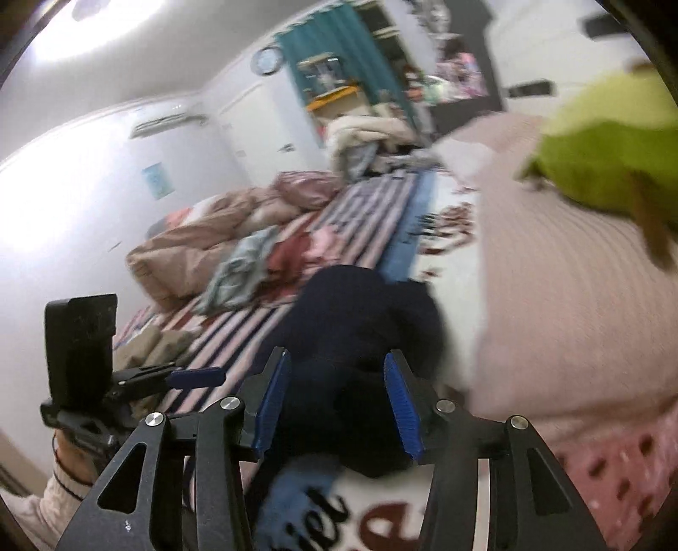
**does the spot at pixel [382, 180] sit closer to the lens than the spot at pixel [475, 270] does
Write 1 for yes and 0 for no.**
0

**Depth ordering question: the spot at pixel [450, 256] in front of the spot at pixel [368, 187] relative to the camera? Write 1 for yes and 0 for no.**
1

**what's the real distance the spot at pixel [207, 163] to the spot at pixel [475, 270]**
3.539 meters

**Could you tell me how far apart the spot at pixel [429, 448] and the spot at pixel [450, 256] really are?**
0.408 meters

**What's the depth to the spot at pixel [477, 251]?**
0.387 meters

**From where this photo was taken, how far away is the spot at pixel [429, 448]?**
0.060 meters

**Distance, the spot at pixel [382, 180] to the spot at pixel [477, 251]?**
0.895 meters

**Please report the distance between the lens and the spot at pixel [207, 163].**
2.875 meters

